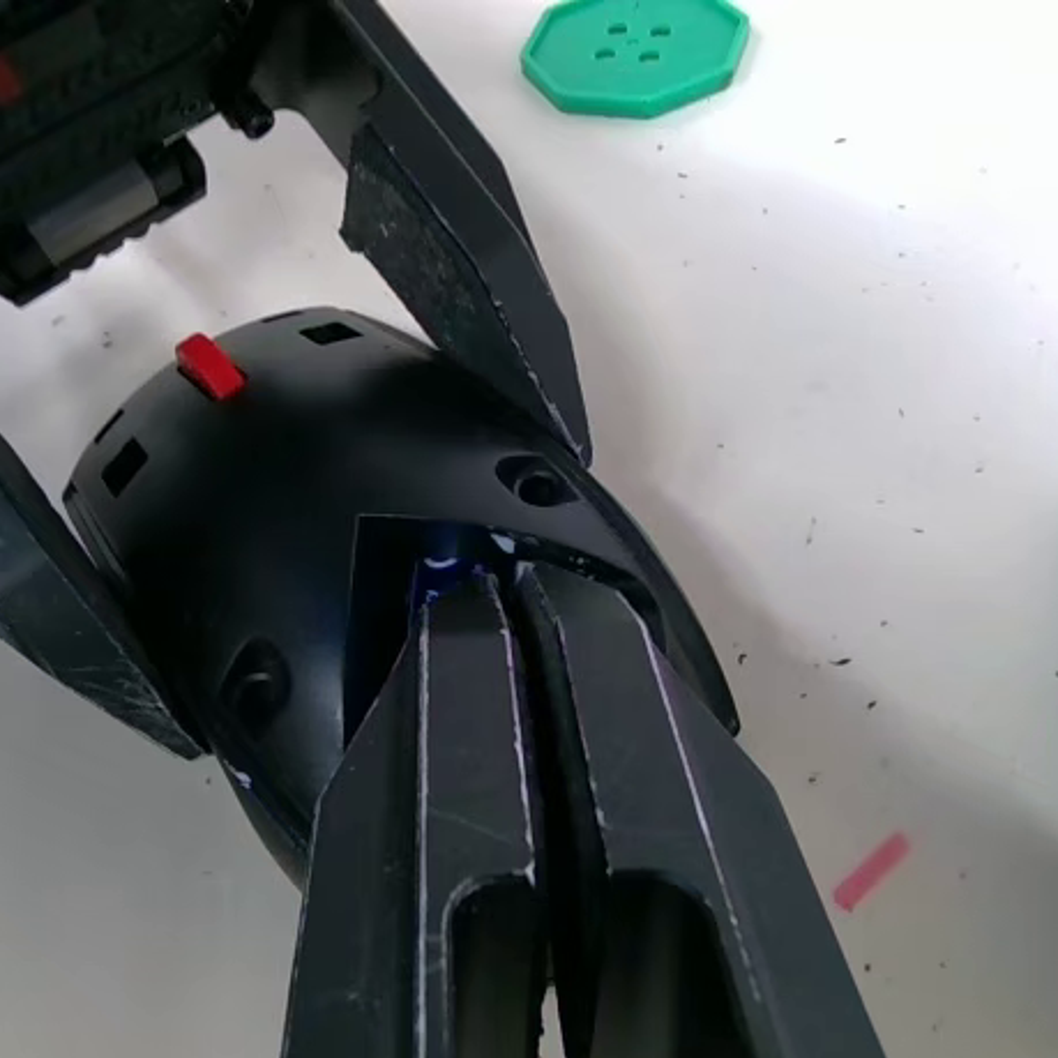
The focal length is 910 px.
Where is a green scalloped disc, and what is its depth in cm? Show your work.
Location: (637, 49)
Endpoints: (522, 59), (741, 59)
Apparent size = 741 - 522 = 219 px
Real size ≈ 4.5 cm
Distance from the camera = focal length * real size / apparent size = 910 * 4.5 / 219 = 18.7 cm
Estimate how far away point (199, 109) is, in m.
0.133
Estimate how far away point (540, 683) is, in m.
0.076
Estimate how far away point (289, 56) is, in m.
0.126
